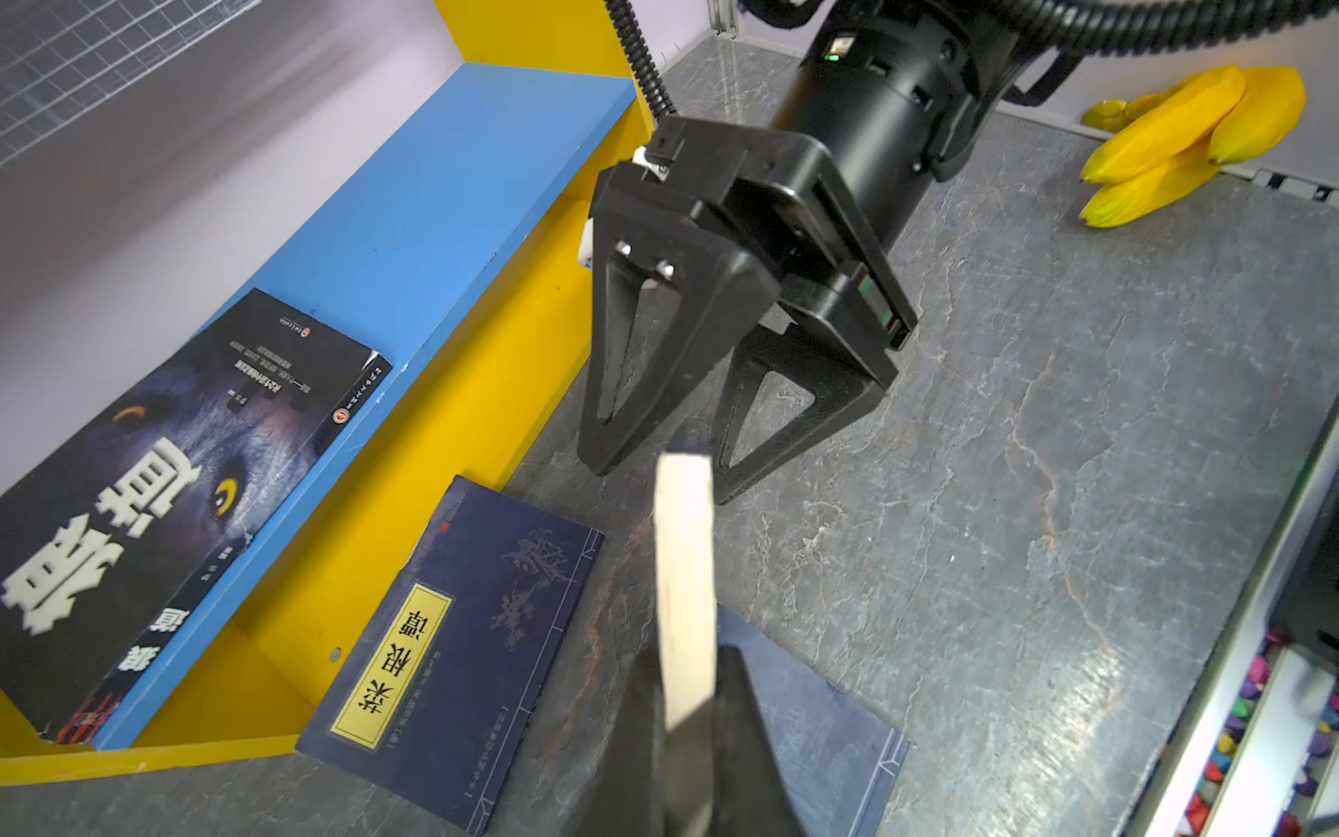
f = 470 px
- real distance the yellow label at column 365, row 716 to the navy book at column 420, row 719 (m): 0.036
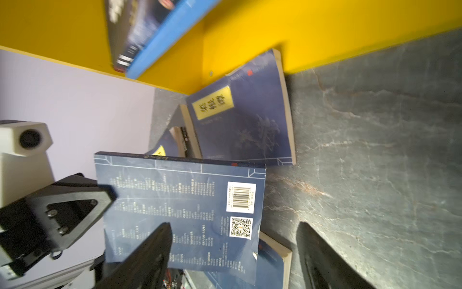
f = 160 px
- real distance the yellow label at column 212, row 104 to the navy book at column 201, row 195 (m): 0.149
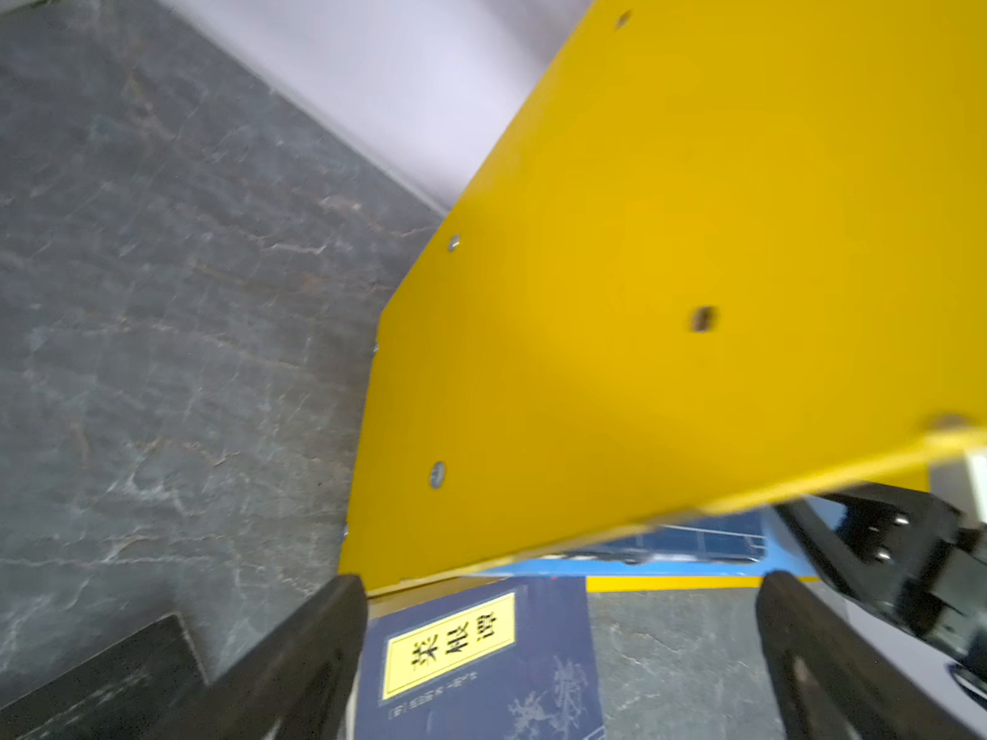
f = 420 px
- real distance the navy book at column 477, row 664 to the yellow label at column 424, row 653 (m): 0.043
